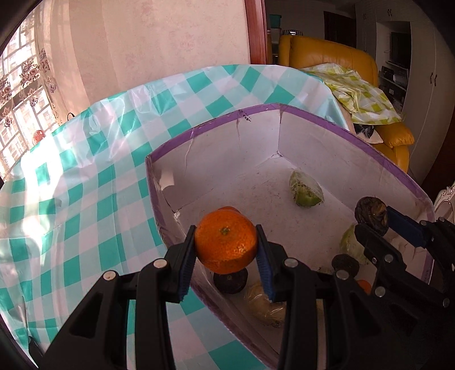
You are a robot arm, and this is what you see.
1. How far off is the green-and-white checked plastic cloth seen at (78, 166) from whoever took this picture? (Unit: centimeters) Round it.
roughly 36 cm
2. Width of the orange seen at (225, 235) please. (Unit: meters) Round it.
roughly 0.04 m
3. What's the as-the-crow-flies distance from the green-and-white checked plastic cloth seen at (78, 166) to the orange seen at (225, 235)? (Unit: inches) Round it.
roughly 20 in
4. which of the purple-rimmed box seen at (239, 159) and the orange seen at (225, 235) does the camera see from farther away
the purple-rimmed box
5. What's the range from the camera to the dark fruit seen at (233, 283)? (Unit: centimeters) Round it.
roughly 17 cm
